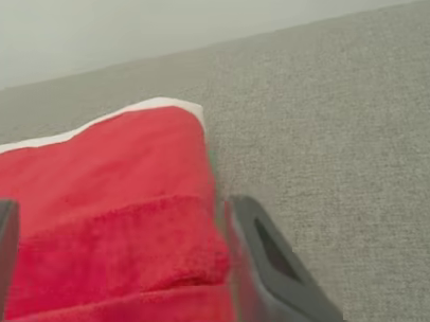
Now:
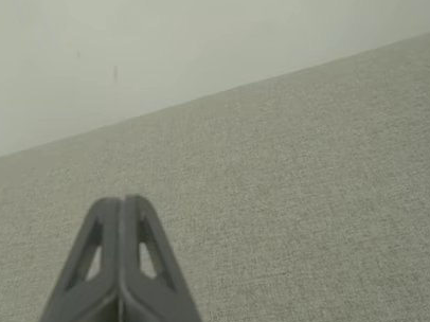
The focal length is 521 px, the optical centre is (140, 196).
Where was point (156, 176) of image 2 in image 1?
[275, 124]
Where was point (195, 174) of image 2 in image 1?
[334, 127]
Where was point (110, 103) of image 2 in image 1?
[204, 17]
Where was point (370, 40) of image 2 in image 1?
out of view
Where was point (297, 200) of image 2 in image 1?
out of view
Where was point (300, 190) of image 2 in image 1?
out of view
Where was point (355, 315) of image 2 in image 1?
out of view
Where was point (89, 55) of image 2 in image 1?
out of view
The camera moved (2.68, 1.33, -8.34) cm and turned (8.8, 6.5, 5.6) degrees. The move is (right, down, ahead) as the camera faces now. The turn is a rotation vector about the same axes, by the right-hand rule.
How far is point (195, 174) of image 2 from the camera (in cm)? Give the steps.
Match in image 1: (334, 127)
Lens distortion: small
With the camera's turn undone = (334, 127) rotated by (-8.8, -6.5, -5.6) degrees = (264, 193)
Shift in x = 264 − 195 = 69 px
Pixels from centre = 264 − 140 = 124 px
Depth = (focal length × move right − pixels from centre × move ahead) / shift = (521 × 2.68 − 124 × (-8.34)) / 69 = (1396.28 − (-1034.16)) / 69 = 2430.44 / 69 = 35.2 cm
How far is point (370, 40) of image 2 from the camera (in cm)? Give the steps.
Match in image 1: out of view, so can't triangulate
Estimated depth ≈ 57.8 cm
